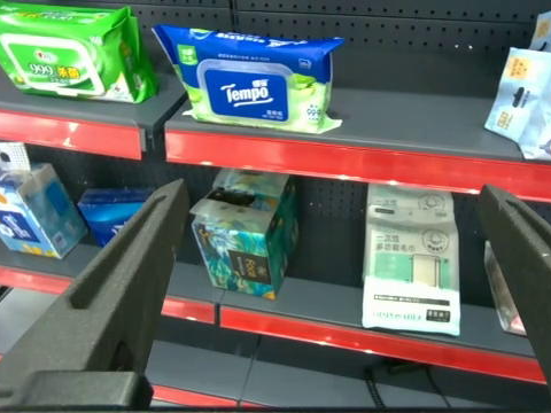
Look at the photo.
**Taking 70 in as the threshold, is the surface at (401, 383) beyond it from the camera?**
no

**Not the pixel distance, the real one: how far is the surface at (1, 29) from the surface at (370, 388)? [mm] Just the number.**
981

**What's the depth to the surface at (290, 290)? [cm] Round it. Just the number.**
74

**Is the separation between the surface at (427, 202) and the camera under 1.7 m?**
yes

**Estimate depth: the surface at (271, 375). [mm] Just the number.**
958

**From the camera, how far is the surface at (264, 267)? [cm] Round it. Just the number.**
66

